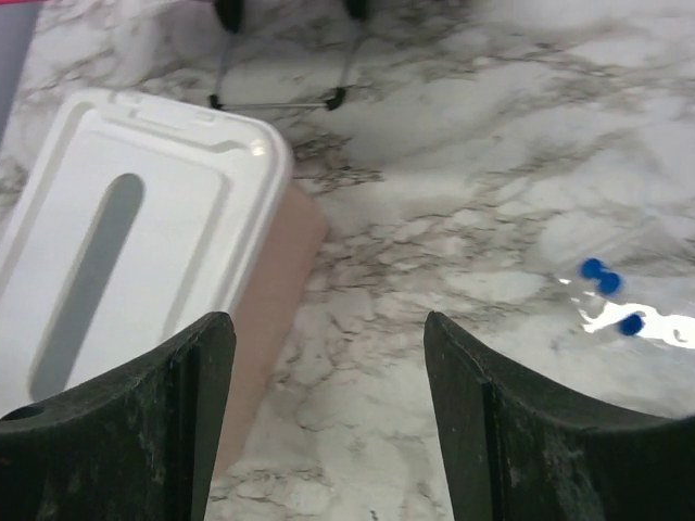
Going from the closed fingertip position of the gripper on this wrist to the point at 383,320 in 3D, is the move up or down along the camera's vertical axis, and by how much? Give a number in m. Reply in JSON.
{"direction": "down", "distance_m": 0.032}

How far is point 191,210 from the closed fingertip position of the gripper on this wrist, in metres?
0.186

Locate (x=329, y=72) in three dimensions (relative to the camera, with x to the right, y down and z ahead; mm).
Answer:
(-18, -190, 475)

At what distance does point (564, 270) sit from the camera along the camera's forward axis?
364mm

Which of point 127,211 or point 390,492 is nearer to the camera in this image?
point 127,211

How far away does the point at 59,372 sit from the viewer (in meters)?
0.310

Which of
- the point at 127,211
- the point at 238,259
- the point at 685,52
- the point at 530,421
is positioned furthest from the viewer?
the point at 685,52

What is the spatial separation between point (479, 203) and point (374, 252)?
0.099m

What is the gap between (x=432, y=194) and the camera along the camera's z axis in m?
0.412

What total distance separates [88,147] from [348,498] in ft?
1.122

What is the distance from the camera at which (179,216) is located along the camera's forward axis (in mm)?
304

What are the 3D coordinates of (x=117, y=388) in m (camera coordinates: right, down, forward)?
(-0.042, 0.023, 0.085)

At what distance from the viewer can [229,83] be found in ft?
1.695

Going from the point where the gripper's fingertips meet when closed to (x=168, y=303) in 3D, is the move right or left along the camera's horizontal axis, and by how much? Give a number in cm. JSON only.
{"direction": "left", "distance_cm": 10.5}

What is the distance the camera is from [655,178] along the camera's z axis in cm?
35.6

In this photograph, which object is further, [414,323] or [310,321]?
[310,321]

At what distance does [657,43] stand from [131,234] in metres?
0.428

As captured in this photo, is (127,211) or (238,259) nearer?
(238,259)

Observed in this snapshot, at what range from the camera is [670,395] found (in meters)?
0.324

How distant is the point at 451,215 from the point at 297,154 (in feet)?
0.546

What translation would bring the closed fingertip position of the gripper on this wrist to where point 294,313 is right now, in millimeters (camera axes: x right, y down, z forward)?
(-42, 29, 283)

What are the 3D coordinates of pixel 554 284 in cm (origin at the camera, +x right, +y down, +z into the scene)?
(16.0, 1.9, 36.4)

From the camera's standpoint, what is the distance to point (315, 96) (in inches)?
18.70

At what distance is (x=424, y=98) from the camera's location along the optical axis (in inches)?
17.11

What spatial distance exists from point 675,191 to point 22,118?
0.751m

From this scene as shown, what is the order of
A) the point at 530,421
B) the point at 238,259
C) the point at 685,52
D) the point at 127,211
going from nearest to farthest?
the point at 530,421 < the point at 238,259 < the point at 127,211 < the point at 685,52

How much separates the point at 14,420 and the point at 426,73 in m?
0.438
